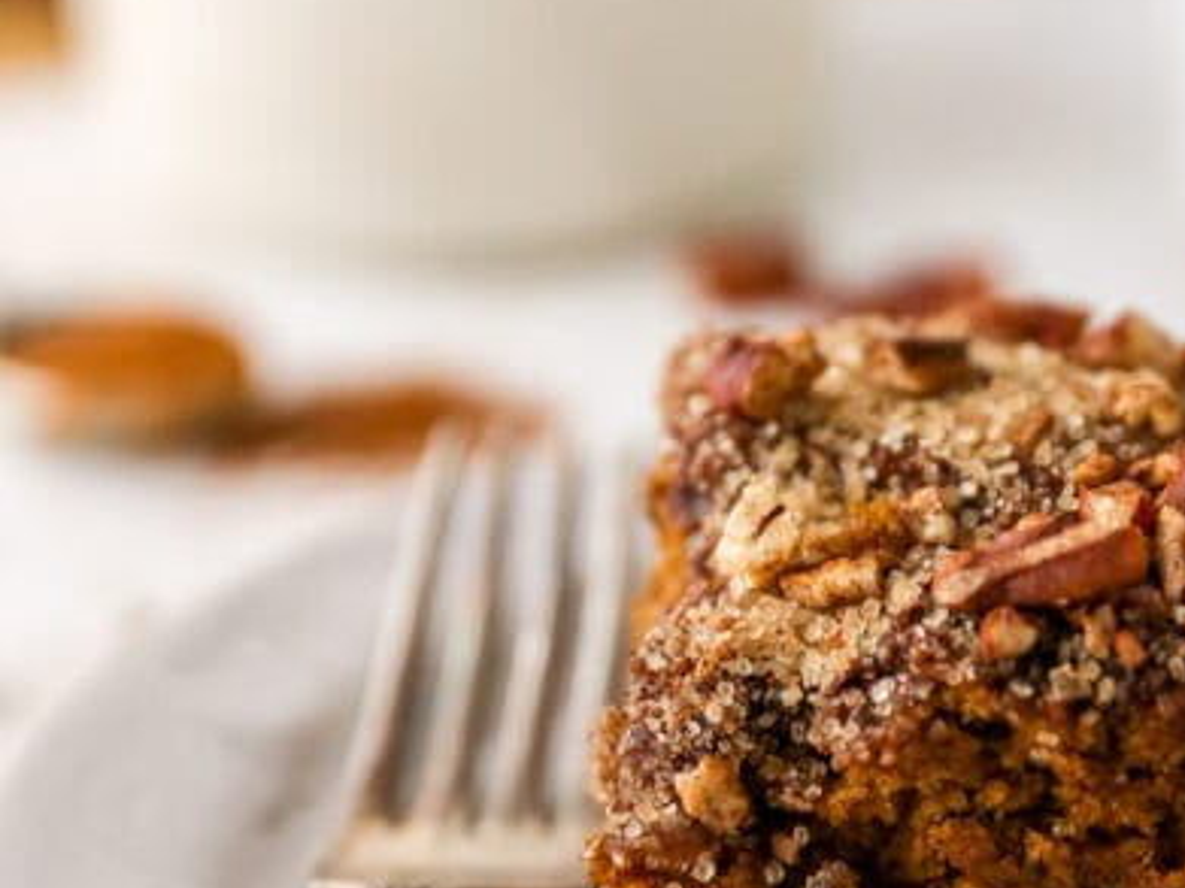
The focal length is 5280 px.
What length does the chopped pecan piece @ (1050, 562) have? (in inches) Leave out the unit. Answer: 0.5
